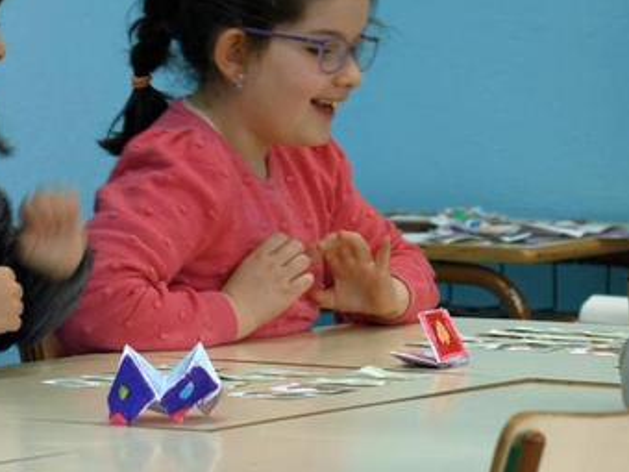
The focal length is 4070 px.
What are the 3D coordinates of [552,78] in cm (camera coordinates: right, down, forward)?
(55, -36, 940)

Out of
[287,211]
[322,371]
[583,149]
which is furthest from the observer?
[583,149]

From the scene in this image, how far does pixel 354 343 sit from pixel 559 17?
3.81 metres

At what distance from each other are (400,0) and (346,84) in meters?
3.81

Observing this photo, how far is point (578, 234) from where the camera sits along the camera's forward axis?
8521 mm

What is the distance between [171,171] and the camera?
566 cm

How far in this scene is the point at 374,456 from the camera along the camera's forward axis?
375 cm

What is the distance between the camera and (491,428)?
416 centimetres

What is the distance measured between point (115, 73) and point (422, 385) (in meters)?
4.43

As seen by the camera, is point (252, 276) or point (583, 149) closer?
point (252, 276)

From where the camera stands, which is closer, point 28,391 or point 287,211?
point 28,391

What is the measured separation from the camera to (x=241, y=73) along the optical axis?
229 inches

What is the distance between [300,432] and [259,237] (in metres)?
1.82

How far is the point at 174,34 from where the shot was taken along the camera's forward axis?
599 cm

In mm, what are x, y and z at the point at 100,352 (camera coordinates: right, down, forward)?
(-287, 157, 5480)

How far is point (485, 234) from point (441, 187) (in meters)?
1.13

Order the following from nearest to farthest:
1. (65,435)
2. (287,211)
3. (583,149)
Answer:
(65,435), (287,211), (583,149)

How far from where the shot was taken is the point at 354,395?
4.63m

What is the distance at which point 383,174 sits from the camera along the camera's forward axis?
967cm

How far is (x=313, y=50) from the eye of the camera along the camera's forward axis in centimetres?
577

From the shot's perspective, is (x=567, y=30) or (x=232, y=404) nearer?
(x=232, y=404)

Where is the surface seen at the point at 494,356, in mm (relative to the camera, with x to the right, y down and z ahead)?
(241, 161, 5427)

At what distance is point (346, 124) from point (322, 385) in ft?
16.3
